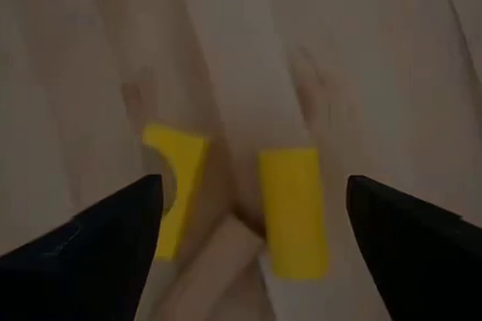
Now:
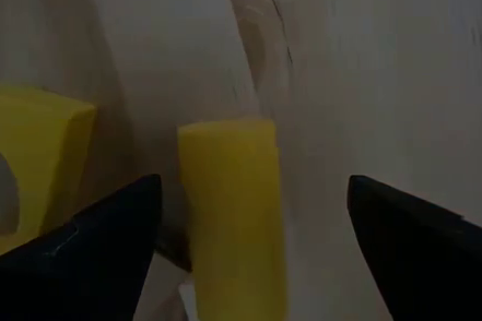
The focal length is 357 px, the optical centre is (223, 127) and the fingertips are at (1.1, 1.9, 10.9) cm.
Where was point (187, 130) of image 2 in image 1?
[264, 154]
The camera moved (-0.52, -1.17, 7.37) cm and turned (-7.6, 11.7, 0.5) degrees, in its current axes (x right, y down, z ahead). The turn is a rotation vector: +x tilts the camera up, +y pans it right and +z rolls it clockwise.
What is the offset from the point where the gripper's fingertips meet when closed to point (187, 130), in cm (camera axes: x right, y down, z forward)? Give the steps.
Match in image 1: (264, 154)
Lens distortion: small
With the camera's turn undone = (264, 154) rotated by (7.6, -11.7, -0.5) degrees = (191, 106)
Disparity in y = 106 - 130 = -24 px
Pixels from centre = 106 - 127 = -21 px
Depth = (focal length * move down - pixels from centre * move ahead) / disparity = (357 * (-1.17) - (-21) * 7.37) / (-24) = (-417.69 - (-154.77)) / (-24) = -262.92 / (-24) = 11.0 cm
Right of the camera = (x - centre x) * depth / focal length = (187 - 223) * 11.0 / 357 = -1.1 cm
Down from the camera = (y - centre y) * depth / focal length = (130 - 127) * 11.0 / 357 = 0.1 cm
From the fingertips = (right, down, depth) - fingertips = (-1.1, 0.1, 11.0) - (1.1, 1.9, 10.9) = (-2.2, -1.8, 0.1) cm
Would closing now pinch that exact spot? maybe
